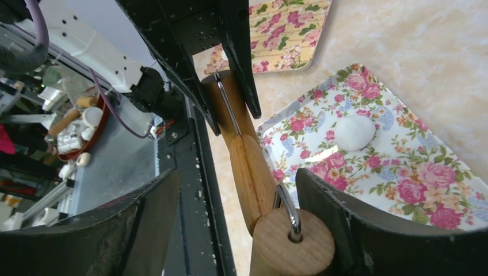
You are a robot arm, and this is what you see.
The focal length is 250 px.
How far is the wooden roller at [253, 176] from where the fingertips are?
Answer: Approximately 1.0cm.
